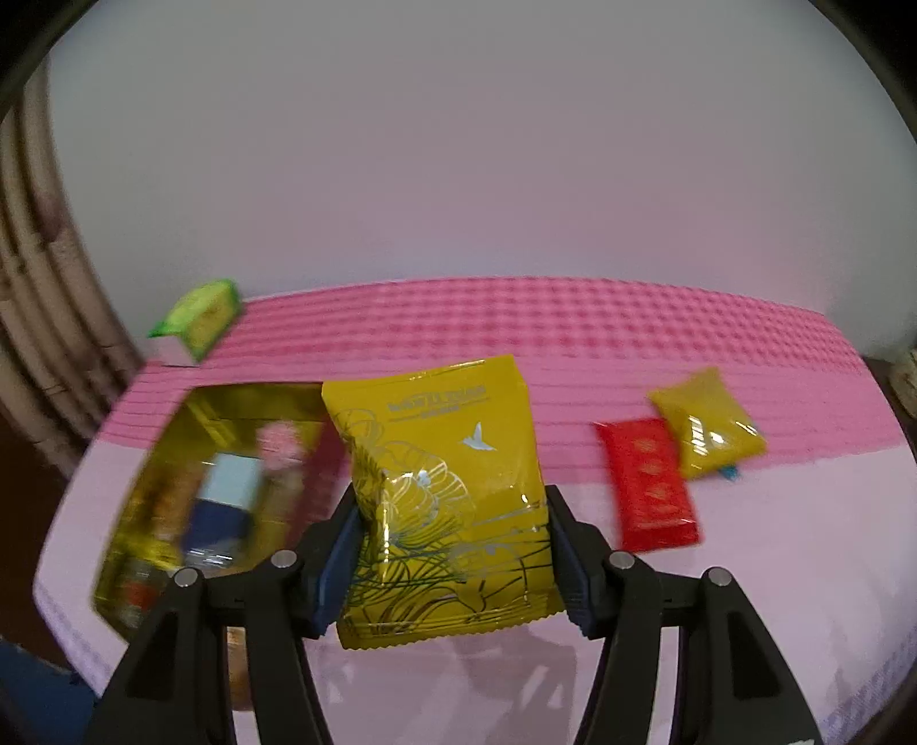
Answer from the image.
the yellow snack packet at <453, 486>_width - 0.053 meters
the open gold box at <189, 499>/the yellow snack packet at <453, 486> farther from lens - the open gold box
